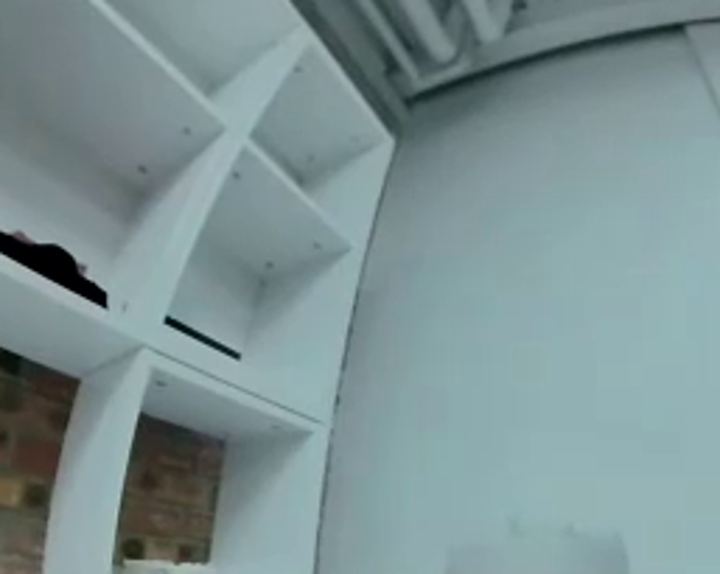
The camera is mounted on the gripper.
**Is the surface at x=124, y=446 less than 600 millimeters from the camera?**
Yep

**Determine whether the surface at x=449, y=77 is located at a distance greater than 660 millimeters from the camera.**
Yep

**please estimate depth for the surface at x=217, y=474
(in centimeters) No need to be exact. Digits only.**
77

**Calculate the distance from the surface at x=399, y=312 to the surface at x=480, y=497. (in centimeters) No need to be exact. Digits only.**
54

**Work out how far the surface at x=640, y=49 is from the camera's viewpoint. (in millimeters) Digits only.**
1222

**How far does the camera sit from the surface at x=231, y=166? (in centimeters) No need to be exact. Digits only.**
62

